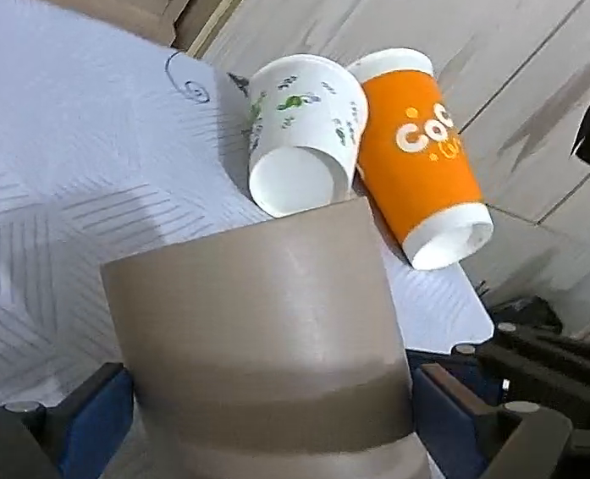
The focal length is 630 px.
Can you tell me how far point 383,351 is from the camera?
0.139 m

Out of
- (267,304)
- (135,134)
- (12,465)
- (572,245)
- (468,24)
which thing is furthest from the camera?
(572,245)

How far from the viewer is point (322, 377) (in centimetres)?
12.9

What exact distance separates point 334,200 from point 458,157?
0.368ft

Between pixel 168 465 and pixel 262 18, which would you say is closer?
pixel 168 465

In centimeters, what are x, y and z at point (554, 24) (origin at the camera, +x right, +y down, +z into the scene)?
(34.4, -28.1, 74.8)

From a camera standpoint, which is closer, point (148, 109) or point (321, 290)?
point (321, 290)

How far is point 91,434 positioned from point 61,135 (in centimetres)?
19.7

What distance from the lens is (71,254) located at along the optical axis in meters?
0.236

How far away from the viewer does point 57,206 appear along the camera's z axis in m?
0.248

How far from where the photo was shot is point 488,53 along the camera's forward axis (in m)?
0.760

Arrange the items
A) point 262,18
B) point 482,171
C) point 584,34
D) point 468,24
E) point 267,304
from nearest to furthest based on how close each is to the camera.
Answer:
point 267,304 < point 262,18 < point 468,24 < point 584,34 < point 482,171

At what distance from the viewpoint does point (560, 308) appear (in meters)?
1.445

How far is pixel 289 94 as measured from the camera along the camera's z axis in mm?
345

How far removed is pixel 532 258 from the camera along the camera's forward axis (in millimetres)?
1253

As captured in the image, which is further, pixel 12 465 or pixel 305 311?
pixel 305 311

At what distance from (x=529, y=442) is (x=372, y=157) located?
0.339m

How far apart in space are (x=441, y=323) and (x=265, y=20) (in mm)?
398

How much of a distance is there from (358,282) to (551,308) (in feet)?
4.773

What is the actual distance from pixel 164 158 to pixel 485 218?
204mm

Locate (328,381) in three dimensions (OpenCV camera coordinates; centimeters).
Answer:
(0.7, 3.0, 13.0)

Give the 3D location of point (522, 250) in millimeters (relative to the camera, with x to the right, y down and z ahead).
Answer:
(453, 21, 1202)

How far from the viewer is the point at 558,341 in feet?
0.715
